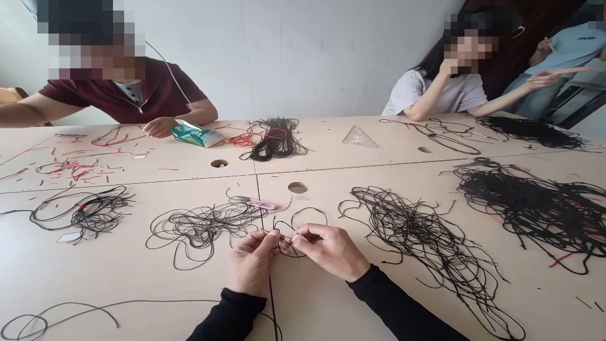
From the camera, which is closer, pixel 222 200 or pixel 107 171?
pixel 222 200

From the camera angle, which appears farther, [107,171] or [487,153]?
[487,153]

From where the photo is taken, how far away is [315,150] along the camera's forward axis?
0.68 metres

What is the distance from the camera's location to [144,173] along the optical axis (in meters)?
0.52

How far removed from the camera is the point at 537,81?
2.586 feet

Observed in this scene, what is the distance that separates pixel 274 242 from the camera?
283mm

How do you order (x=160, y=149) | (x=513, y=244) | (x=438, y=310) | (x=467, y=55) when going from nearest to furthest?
1. (x=438, y=310)
2. (x=513, y=244)
3. (x=160, y=149)
4. (x=467, y=55)

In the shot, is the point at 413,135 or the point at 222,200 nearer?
the point at 222,200

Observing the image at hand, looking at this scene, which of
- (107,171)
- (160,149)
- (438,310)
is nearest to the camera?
(438,310)

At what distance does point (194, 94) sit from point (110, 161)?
49.9 cm

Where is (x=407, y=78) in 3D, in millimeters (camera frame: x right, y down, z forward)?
(493, -581, 1027)

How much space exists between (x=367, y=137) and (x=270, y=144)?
38.7cm

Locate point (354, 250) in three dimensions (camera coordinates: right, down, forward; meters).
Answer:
(0.071, 0.151, 0.271)

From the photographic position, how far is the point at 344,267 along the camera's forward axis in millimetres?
250

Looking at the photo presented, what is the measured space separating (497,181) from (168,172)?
919mm

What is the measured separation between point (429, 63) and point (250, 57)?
1.26 m

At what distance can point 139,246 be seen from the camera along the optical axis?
32.8cm

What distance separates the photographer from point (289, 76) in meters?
1.68

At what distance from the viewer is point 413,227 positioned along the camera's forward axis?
411 millimetres

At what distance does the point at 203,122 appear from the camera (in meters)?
0.80

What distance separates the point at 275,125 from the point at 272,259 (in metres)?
0.71

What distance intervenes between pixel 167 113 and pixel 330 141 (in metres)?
0.70

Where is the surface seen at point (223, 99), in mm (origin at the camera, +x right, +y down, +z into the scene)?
(-735, -855, 1805)
